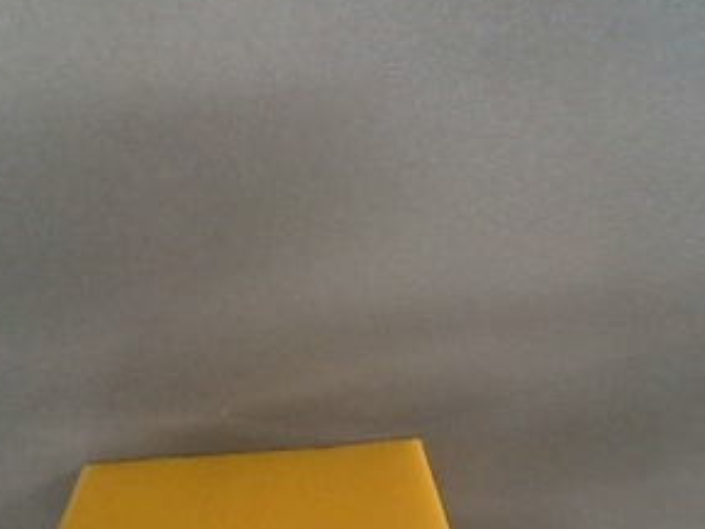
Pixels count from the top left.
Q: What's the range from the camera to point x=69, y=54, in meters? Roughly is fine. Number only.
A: 0.15
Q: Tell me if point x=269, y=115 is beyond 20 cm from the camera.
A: no
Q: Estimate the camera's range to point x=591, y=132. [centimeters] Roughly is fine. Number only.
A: 16
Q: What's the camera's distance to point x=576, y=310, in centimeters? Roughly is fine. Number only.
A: 17
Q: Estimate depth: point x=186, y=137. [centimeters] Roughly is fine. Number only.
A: 16
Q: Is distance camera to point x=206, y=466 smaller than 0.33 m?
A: yes
